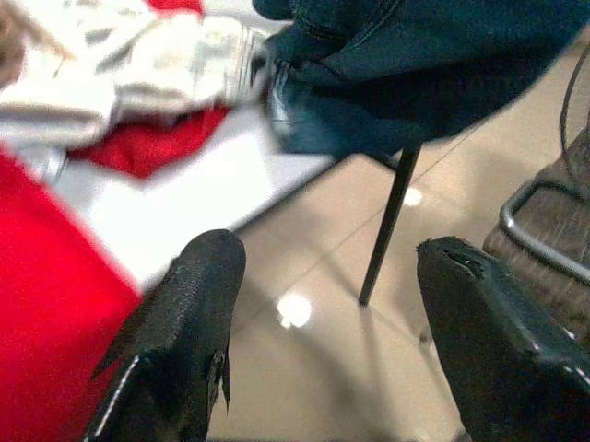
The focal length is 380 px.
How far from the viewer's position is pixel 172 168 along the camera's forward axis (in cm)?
31.3

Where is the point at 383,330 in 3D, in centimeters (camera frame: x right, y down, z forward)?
(22.2, 27.5, 93.5)

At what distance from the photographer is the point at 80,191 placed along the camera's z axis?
286 millimetres

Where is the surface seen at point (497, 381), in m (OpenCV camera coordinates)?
(0.035, 0.028, 0.064)

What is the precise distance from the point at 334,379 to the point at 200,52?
2.455ft

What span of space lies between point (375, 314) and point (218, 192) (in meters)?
0.762

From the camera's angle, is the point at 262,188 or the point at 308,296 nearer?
the point at 262,188

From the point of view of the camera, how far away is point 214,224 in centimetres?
27.6

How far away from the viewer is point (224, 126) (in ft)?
1.192

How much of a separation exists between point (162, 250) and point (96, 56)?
183 millimetres

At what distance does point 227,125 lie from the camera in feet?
1.197

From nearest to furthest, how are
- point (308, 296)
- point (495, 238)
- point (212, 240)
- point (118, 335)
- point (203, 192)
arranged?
point (118, 335) < point (212, 240) < point (203, 192) < point (495, 238) < point (308, 296)

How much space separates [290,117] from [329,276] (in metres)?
0.727

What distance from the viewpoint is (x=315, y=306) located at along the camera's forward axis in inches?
37.98

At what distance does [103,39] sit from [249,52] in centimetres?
13.1

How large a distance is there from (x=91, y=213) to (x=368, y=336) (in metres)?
0.785

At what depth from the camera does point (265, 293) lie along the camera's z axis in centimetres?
97.9

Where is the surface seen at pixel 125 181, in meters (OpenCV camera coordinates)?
(-0.135, -0.031, 0.296)

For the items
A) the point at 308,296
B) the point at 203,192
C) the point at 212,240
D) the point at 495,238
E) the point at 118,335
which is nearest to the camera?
the point at 118,335

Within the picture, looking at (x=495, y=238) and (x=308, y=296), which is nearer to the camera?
(x=495, y=238)

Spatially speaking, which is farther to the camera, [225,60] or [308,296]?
[308,296]

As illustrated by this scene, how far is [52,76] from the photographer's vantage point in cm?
29.1

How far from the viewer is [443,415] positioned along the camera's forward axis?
0.820 metres
